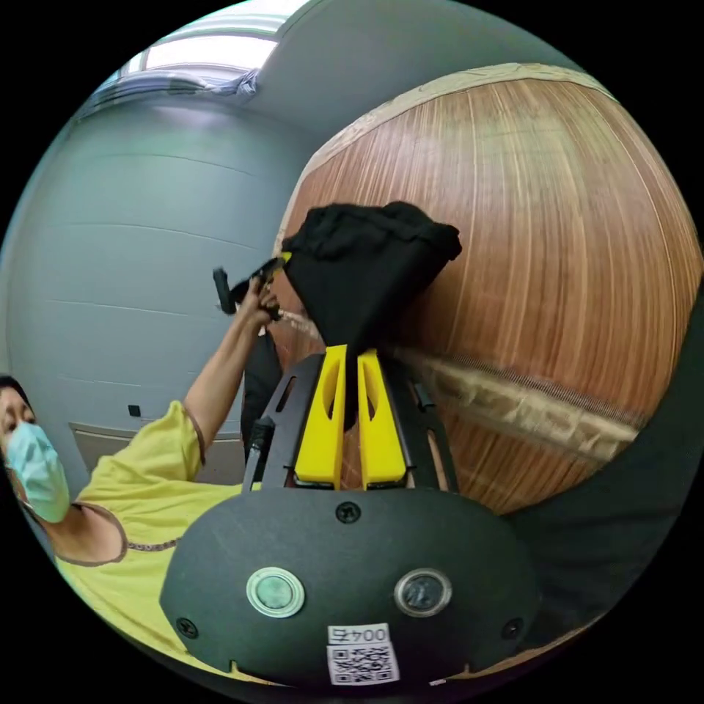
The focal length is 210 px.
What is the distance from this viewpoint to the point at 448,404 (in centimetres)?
22.4

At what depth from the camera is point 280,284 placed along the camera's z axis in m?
0.690
